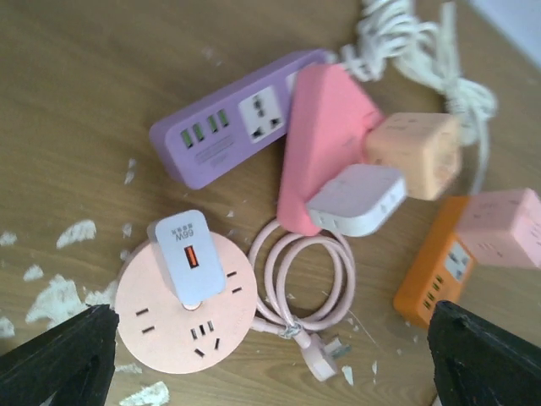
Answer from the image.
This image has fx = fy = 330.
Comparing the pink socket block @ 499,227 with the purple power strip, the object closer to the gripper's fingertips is the purple power strip.
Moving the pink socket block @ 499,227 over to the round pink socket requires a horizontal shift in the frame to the left.
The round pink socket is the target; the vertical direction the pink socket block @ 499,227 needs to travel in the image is down.
